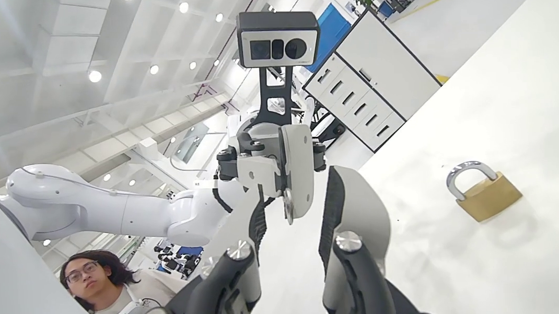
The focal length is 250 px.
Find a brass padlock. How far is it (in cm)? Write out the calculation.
Pixel: (493, 194)
Edges: (457, 165), (501, 211)
Size in the image = √((501 − 457)² + (211 − 165)²) = 64 px
Physical size ≈ 5.8 cm
Distance = focal length × physical size / size in the image = 250 × 5.8 / 64 = 22.7 cm
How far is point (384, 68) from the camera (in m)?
1.944
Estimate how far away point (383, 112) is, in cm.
212.3
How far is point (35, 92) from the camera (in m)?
3.045
